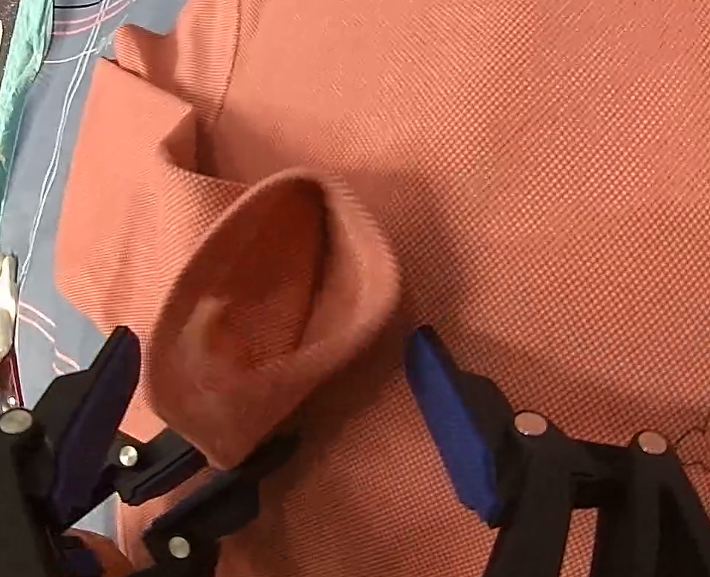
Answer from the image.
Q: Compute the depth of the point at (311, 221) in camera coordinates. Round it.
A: 13 centimeters
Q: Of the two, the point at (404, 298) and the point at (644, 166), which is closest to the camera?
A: the point at (644, 166)
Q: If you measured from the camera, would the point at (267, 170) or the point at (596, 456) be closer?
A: the point at (596, 456)
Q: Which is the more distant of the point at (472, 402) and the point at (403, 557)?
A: the point at (403, 557)
